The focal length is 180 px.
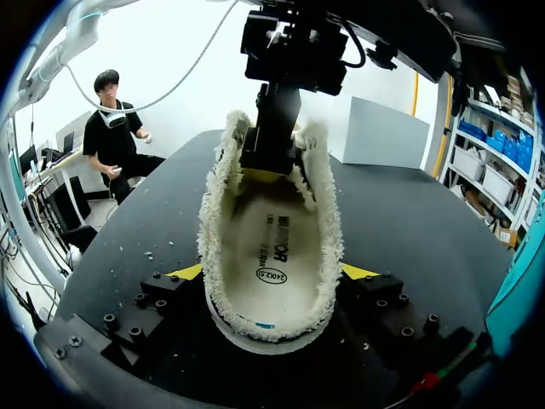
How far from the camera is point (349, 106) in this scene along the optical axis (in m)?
0.285

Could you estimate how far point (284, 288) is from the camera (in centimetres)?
8.6

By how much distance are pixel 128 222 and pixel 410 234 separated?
1.078 feet

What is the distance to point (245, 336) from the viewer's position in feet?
0.206

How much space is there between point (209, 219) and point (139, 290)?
3.56 inches

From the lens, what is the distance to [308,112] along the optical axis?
486 millimetres

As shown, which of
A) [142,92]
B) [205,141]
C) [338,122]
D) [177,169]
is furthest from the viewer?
[142,92]

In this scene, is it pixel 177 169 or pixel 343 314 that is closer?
pixel 343 314

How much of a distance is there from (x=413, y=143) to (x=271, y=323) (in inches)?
19.34

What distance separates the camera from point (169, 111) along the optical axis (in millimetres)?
1185

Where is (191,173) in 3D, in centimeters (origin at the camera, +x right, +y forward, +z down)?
(-13.6, 27.3, -4.8)

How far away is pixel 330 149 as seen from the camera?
15.20 inches

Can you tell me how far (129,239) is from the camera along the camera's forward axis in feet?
0.450

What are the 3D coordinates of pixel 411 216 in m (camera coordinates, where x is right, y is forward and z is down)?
(0.190, 0.193, 0.019)

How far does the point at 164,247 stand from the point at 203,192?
9.9cm

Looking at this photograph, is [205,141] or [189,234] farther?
[205,141]

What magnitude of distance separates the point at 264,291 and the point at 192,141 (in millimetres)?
523

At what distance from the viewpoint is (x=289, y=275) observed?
93 mm

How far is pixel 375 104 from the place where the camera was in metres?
0.277

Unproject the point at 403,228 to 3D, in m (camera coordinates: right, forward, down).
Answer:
(0.153, 0.170, 0.031)

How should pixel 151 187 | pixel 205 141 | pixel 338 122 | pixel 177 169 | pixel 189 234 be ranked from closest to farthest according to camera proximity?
pixel 189 234
pixel 151 187
pixel 177 169
pixel 338 122
pixel 205 141

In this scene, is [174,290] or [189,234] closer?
[174,290]

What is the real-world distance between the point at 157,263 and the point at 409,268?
22.1 centimetres
